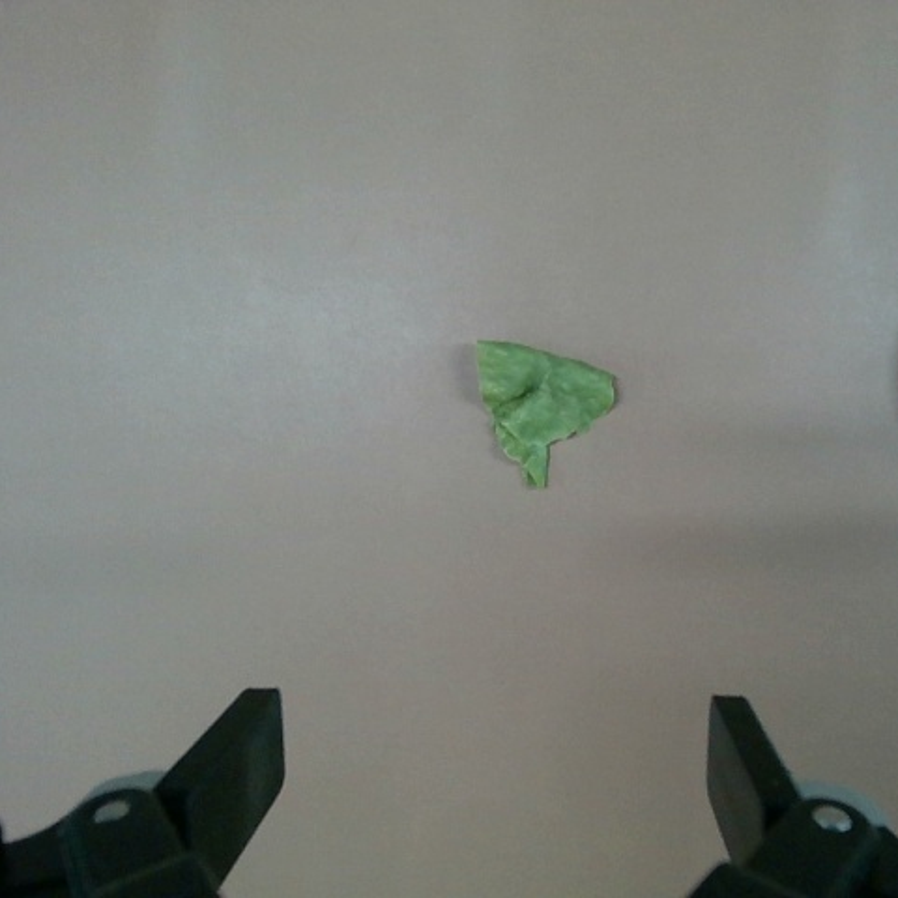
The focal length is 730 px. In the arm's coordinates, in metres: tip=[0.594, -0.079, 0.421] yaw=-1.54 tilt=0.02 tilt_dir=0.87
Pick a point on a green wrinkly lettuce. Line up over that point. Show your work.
Green wrinkly lettuce: pixel (541, 403)
Going straight down, the gripper lands at: (538, 495)
Offset right in the picture ~ 0.004 m
Offset up in the picture ~ 0.074 m
Picture right, in the arm's axes = (cos(yaw), sin(yaw)) = (cos(-1.54), sin(-1.54)) = (0.031, -1.000)
Picture up, in the arm's axes = (-sin(yaw), cos(yaw)) = (1.000, 0.031)
Move = offset right * picture right + offset up * picture up = 0.004 * (0.031, -1.000) + 0.074 * (1.000, 0.031) = (0.074, -0.002) m
Goal = tip + move = (0.594, -0.079) + (0.074, -0.002) = (0.668, -0.081) m
Length of the move = sqrt(0.074**2 + (-0.002)**2) = 0.074 m
Already lined up (within 0.02 m)? 0.074 >= 0.02, so no
